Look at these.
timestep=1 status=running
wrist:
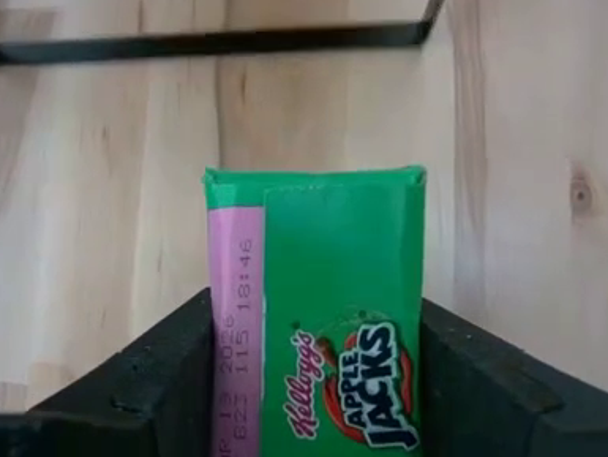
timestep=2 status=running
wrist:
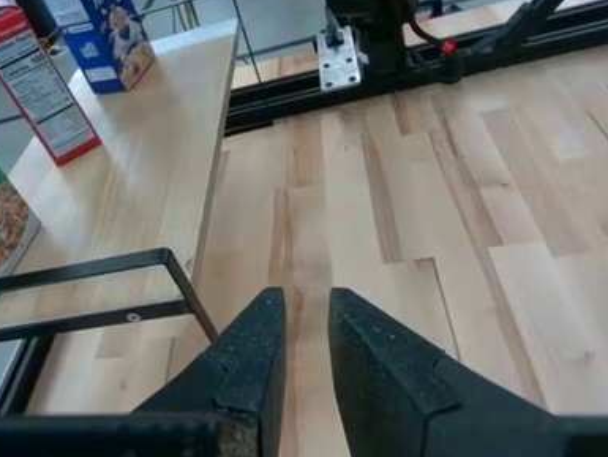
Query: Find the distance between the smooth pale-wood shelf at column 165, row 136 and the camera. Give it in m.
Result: About 0.404 metres
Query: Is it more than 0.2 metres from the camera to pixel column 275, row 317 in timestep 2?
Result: No
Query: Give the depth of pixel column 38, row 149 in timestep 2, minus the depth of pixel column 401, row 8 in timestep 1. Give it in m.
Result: 0.222 metres
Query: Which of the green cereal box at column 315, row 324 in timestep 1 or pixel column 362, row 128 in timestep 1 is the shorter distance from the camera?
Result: The green cereal box at column 315, row 324 in timestep 1
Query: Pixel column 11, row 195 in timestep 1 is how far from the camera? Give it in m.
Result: About 0.221 metres
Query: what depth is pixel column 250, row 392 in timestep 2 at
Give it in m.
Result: About 0.063 metres
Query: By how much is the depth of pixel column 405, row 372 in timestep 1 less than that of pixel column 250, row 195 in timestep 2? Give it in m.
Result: 0.477 metres
